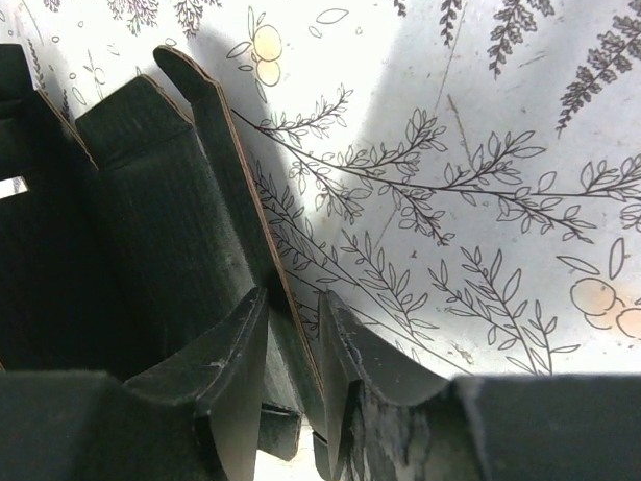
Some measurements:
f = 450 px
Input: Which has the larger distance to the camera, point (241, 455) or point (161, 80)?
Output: Point (161, 80)
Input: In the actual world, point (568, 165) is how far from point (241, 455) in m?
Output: ~0.090 metres
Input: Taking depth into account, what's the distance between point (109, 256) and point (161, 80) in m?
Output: ~0.095 metres
